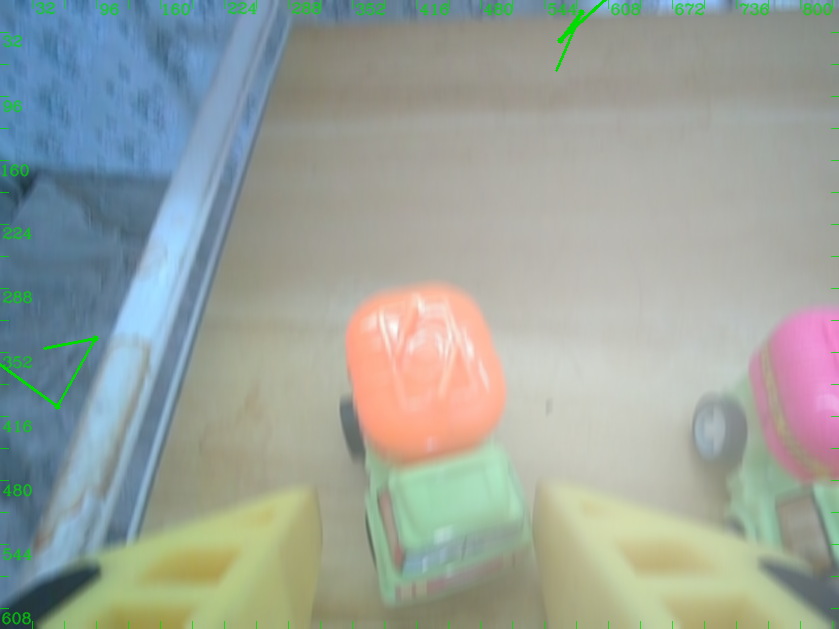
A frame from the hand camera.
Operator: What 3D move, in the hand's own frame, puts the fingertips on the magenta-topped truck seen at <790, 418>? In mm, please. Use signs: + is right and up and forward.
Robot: +59, +22, -3
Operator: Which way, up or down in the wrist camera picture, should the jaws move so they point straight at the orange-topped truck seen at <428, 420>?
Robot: up
